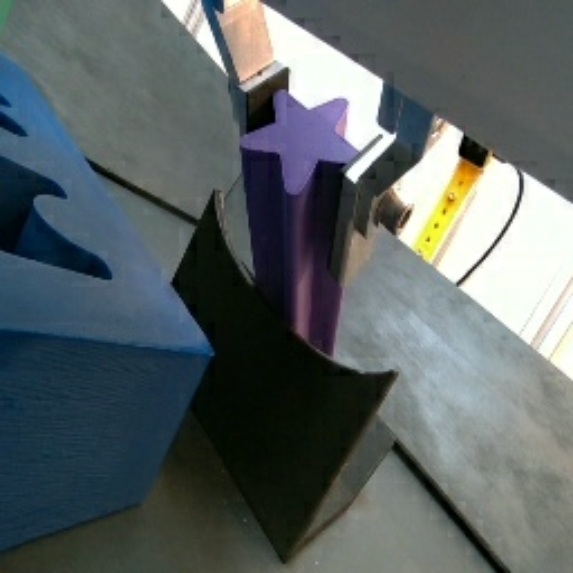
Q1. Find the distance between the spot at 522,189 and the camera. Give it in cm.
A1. approx. 47.3 centimeters

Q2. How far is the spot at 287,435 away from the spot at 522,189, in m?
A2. approx. 0.484 meters

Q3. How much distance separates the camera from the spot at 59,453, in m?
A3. approx. 0.084 meters

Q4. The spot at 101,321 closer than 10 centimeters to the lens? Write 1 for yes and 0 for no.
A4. 1

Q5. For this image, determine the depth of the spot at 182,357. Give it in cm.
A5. approx. 10.1 centimeters

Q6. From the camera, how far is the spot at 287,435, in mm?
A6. approx. 150 millimeters

